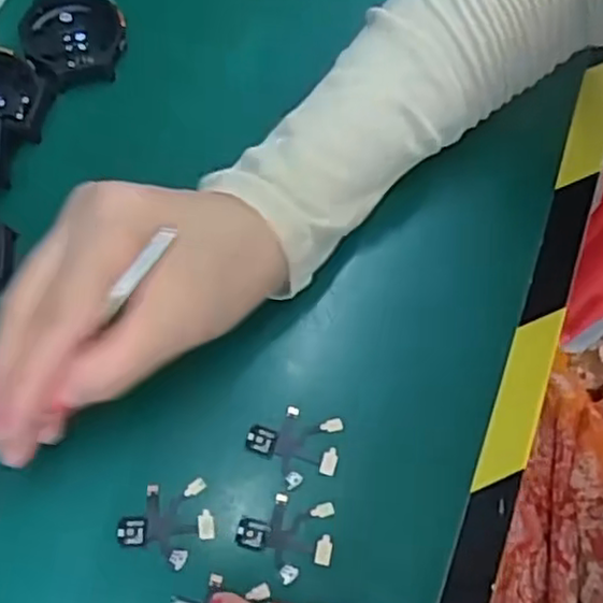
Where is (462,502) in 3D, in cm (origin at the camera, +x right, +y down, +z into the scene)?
(6.2, 7.7, 27.7)

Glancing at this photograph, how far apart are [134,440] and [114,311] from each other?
67 mm

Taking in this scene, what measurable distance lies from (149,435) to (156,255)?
81mm

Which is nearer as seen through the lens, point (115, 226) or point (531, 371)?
point (115, 226)

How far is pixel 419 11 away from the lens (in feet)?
1.010

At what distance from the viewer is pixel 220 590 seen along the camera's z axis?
0.252 meters

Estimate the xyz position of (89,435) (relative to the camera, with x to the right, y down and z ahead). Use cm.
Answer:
(-8.2, 5.2, 27.0)

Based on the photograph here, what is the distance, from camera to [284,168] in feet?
0.894

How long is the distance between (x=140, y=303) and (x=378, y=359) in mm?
114

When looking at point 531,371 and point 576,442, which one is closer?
point 531,371

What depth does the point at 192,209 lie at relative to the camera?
247 millimetres

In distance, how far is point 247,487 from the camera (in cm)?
27.0

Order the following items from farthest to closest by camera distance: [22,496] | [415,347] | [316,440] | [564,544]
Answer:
[564,544], [415,347], [316,440], [22,496]

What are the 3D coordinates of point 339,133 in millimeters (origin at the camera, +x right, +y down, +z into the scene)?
(14, -64, 287)

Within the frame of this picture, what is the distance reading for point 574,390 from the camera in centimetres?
45.9

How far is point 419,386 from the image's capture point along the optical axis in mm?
301

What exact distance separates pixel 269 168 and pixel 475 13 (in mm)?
110

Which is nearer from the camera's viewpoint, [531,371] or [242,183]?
[242,183]

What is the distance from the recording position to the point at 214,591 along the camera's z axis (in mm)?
251

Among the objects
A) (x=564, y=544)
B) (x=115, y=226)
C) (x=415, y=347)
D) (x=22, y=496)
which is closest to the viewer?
(x=115, y=226)

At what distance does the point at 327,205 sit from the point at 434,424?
9.8cm

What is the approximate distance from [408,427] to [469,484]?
0.031 meters

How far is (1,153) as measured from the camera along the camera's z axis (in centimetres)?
31.1
